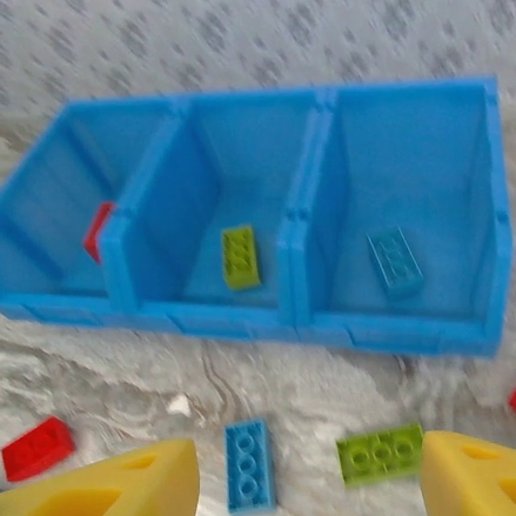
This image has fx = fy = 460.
Q: With the least rotation, the arm should get the lime green brick at x=380, y=454 off the edge of the image. Should the camera yaw left or right?
A: left
Q: Taking error as where the robot ended minus where it should be, in image x increasing rightward: if it should be at the loose legos at x=247, y=468 but ended at the lime green brick at x=380, y=454, is the error negative or positive?
A: positive
